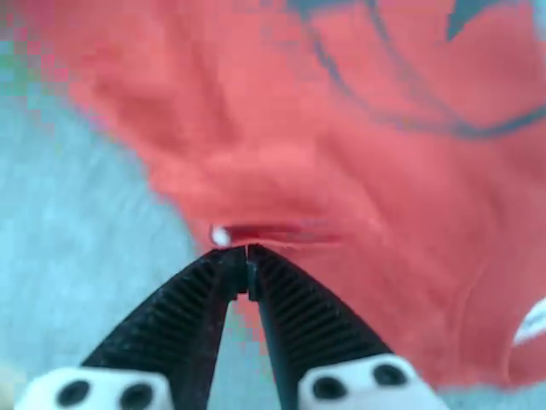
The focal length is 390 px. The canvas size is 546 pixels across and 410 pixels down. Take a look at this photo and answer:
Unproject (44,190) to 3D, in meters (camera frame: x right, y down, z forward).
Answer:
(-0.086, -0.004, 0.150)

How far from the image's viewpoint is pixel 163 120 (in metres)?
0.136

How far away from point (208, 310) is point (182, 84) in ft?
0.249

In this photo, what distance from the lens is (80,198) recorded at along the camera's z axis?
0.497 ft

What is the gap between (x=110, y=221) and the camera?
0.156 m

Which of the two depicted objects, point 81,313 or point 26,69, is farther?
point 81,313

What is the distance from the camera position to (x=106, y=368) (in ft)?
0.258

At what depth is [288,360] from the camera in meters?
0.084

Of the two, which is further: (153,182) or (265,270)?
(153,182)

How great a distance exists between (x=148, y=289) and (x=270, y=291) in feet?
0.269

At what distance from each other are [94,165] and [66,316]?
74mm

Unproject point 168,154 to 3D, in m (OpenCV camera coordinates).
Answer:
(-0.036, -0.017, 0.140)

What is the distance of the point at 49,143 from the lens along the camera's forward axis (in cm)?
14.3

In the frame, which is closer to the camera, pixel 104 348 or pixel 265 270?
pixel 104 348

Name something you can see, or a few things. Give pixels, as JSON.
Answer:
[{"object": "red shirt", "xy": [341, 154]}]

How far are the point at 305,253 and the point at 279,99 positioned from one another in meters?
0.057

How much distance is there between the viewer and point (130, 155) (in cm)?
14.4

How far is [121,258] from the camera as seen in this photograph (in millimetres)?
163
